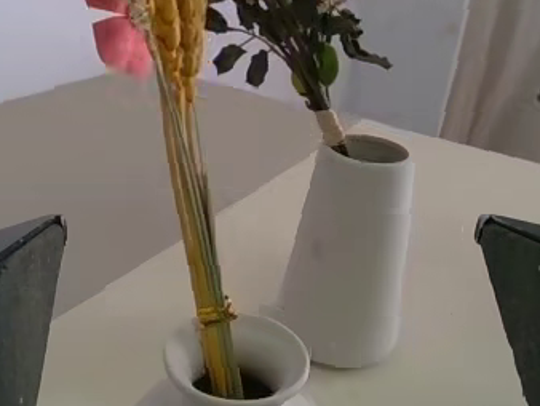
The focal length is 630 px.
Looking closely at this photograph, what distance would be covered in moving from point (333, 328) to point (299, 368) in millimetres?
197

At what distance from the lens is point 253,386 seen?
0.733ft

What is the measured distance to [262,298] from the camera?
46.9 centimetres

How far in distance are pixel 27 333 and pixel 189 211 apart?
11.7 cm

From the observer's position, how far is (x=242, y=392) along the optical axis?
0.724ft

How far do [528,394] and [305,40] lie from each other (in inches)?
10.43

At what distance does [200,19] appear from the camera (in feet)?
0.614

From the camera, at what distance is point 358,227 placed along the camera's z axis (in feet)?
1.243

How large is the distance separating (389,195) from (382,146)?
41 millimetres

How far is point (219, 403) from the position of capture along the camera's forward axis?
7.42 inches

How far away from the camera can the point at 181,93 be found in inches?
7.38

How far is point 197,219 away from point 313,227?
195 mm

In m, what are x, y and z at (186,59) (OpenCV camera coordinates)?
(-0.025, -0.043, 0.186)

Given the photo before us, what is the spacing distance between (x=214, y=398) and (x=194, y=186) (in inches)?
2.55

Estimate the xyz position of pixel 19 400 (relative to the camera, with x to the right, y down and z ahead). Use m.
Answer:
(-0.032, 0.026, 0.079)

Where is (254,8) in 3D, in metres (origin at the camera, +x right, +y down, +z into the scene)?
(-0.008, -0.101, 0.325)

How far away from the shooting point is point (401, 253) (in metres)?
0.402

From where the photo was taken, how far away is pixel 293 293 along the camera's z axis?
0.407 meters
